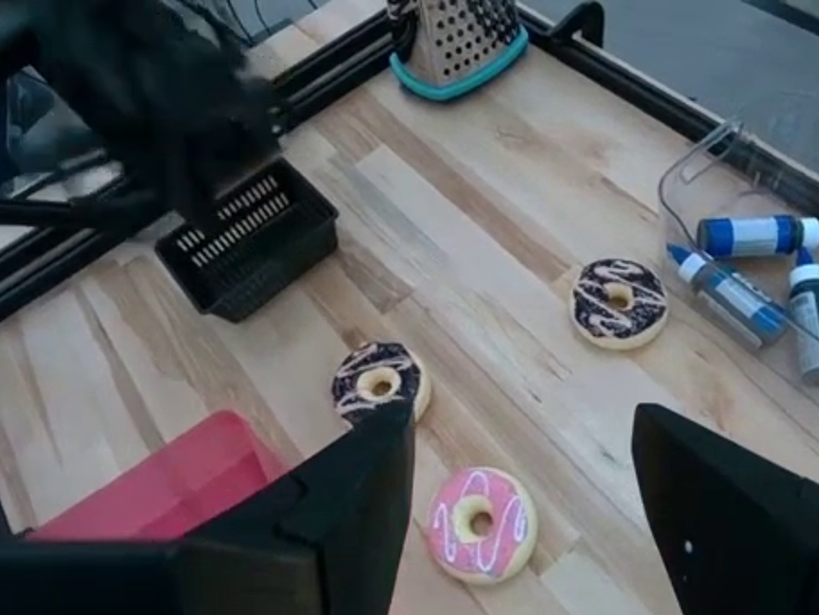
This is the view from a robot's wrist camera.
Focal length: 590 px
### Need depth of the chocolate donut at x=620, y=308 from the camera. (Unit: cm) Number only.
49.0

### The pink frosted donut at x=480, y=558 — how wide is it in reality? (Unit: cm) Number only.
7.7

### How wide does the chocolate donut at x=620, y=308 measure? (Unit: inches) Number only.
3.1

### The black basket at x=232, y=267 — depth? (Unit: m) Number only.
0.582

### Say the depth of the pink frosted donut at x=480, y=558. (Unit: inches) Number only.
16.1

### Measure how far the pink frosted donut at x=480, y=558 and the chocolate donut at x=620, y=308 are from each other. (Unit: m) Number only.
0.229

